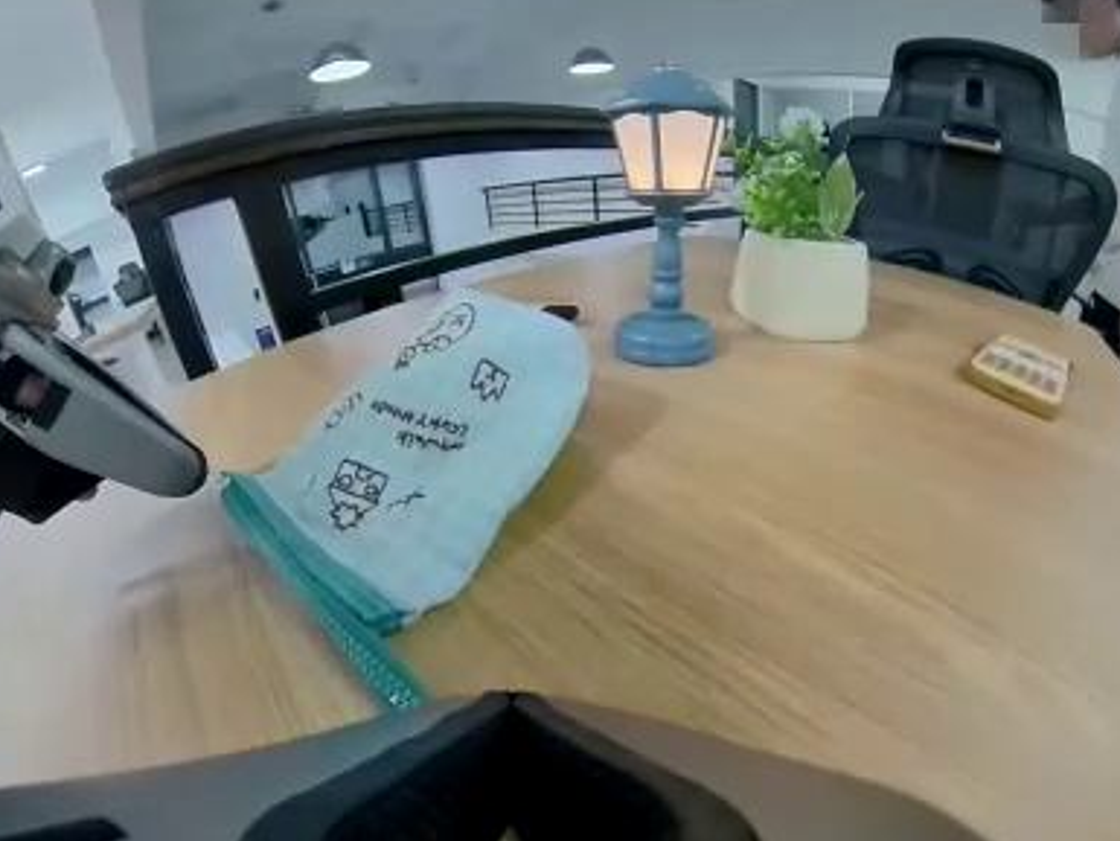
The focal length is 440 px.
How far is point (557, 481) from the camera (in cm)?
19.1
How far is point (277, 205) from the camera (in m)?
0.47
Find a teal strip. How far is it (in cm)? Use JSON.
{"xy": [312, 589], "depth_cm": 14.3}
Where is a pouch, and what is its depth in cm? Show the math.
Location: (417, 432)
Endpoints: (310, 600), (589, 372)
Size in the image = sqrt((589 - 310)^2 + (600 - 372)^2) = 360 px
Real size: about 14.3 cm
Distance from the camera = focal length * real size / size in the image = 440 * 14.3 / 360 = 17.5 cm
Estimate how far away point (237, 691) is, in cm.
12.0
